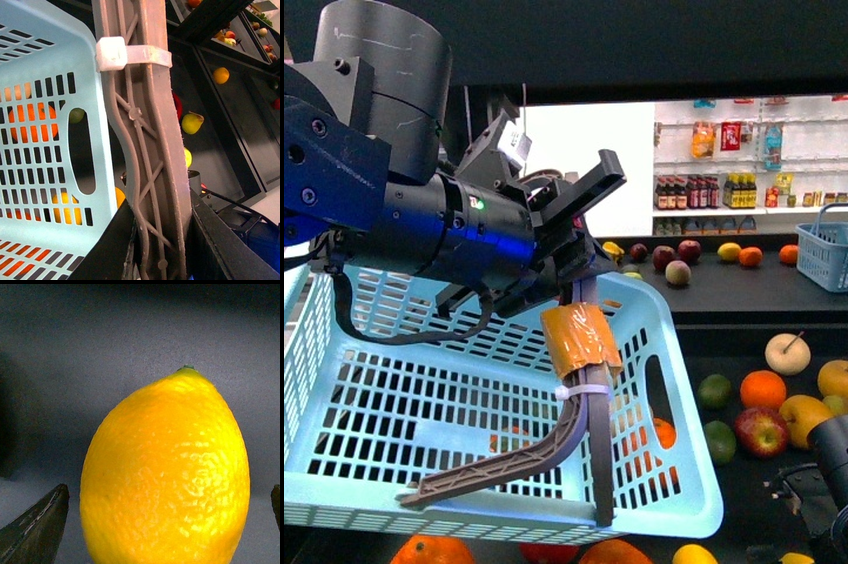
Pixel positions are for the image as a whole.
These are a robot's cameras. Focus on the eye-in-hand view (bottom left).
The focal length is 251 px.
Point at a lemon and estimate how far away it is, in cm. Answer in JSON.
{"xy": [167, 479], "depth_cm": 6.8}
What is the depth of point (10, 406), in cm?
12.9
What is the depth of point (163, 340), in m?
0.126
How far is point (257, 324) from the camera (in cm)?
12.7
